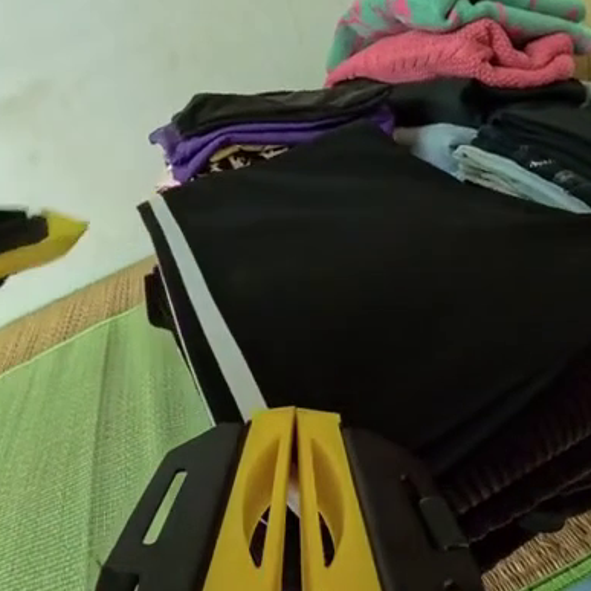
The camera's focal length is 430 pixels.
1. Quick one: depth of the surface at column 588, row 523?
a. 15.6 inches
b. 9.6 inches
b
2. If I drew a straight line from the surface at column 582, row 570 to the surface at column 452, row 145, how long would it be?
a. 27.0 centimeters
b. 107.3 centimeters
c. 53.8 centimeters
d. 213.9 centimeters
c
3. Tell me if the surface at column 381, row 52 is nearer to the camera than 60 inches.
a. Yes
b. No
a
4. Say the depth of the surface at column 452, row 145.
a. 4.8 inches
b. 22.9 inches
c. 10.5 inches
b
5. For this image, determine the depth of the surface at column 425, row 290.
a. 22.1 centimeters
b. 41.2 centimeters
a
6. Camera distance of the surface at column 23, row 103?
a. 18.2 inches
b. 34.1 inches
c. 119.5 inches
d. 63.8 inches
b
